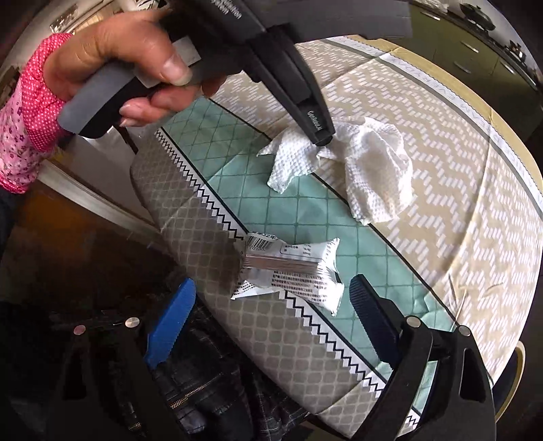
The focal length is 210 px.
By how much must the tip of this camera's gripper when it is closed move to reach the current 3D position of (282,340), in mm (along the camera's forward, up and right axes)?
(14, -53, 9)

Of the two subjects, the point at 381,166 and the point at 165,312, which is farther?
the point at 381,166

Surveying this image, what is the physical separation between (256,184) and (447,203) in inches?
7.69

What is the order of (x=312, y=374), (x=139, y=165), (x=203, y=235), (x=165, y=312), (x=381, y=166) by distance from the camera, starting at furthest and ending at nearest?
(x=139, y=165) > (x=203, y=235) > (x=381, y=166) > (x=312, y=374) > (x=165, y=312)

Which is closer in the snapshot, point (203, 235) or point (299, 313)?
point (299, 313)

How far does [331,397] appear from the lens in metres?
0.119

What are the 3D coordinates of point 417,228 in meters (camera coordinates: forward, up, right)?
(0.152, -0.004, 0.131)

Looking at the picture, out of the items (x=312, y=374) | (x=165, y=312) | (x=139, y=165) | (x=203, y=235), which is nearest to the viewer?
(x=165, y=312)

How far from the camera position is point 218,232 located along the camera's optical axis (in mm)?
184

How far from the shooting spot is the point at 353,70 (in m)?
0.237

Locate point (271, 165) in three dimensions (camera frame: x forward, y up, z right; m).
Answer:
(0.198, 0.056, 0.001)

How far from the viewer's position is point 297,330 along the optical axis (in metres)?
0.144

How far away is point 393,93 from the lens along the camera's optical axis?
0.689 feet

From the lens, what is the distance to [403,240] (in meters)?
0.151

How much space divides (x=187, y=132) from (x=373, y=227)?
0.803ft

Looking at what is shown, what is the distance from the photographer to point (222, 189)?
199 mm

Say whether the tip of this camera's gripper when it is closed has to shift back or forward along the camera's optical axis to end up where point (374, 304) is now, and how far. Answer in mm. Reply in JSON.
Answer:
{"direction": "back", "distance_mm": 48}

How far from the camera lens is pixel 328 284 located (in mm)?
121

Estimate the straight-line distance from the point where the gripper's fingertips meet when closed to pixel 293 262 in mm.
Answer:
19

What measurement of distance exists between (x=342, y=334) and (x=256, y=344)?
6.8 cm

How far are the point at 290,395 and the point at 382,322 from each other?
0.116 meters

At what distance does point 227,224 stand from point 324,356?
0.458 feet

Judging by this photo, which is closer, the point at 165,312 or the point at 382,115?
the point at 165,312

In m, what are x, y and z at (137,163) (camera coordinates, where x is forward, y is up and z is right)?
(0.245, 0.086, -0.187)

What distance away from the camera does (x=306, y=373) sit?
0.131 meters

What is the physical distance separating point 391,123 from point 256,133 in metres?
0.159

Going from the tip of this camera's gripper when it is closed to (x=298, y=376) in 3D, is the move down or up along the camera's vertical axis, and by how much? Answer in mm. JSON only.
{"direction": "down", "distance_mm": 83}
